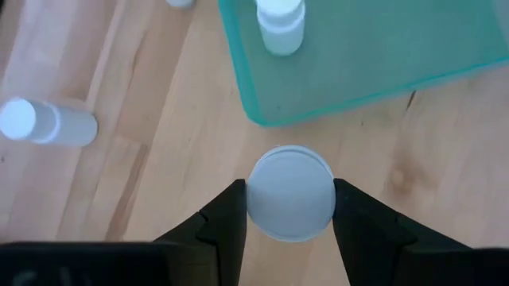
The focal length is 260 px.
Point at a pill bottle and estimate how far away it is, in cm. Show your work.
Position in the image: (290, 193)
Endpoints: (291, 144), (291, 241)
Size in the image = 241 - 144 = 97 px
Real size ~ 3.5 cm
Distance = focal length * real size / size in the image = 260 * 3.5 / 97 = 9.4 cm
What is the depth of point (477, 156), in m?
0.230
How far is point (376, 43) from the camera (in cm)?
24.7
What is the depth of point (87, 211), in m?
0.264
